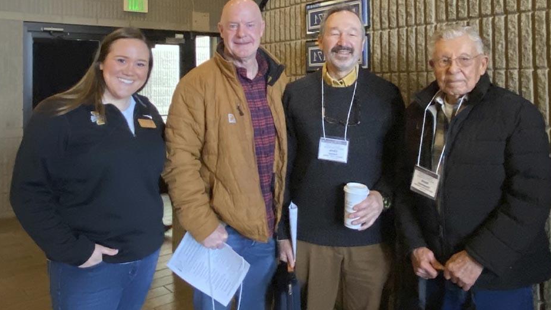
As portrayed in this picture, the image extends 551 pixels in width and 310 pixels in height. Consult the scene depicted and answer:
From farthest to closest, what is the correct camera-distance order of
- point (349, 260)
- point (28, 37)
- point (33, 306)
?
point (28, 37) → point (33, 306) → point (349, 260)

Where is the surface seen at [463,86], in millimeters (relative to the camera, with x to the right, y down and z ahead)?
(610, -222, 1513)

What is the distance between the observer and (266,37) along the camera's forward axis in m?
2.73

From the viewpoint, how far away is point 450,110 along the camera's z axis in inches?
62.7

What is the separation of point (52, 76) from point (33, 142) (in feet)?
16.2

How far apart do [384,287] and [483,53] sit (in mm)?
969

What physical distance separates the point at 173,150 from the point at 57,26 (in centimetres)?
488

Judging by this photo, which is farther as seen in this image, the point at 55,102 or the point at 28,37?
the point at 28,37

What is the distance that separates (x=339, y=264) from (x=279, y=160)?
0.48m

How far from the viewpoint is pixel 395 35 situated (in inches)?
80.6

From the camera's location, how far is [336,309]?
2127mm

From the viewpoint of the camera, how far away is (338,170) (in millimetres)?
1794

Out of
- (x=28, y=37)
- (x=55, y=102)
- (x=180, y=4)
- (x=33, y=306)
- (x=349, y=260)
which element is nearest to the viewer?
(x=55, y=102)

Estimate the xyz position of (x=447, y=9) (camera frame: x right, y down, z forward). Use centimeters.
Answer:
(67, -57, 183)

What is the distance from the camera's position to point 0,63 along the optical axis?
17.7 feet

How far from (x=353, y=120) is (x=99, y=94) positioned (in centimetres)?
91

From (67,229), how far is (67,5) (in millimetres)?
5132

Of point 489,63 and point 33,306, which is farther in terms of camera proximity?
point 33,306

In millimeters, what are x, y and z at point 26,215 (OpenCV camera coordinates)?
(-733, 178, 1424)

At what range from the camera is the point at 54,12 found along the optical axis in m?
5.72

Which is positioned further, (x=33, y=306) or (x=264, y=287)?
(x=33, y=306)

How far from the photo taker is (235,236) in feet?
5.89

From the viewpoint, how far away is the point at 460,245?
61.2 inches
